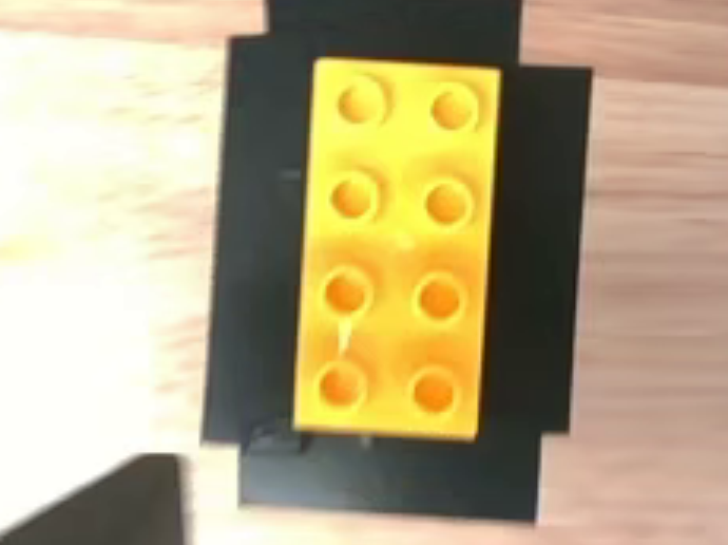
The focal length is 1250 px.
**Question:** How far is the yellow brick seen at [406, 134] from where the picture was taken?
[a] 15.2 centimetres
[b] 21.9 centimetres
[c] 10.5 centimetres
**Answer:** [b] 21.9 centimetres

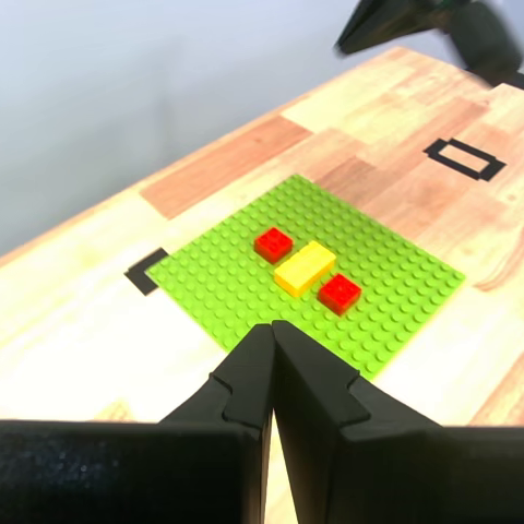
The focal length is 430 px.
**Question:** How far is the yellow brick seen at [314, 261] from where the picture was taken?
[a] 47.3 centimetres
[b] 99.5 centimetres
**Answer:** [a] 47.3 centimetres

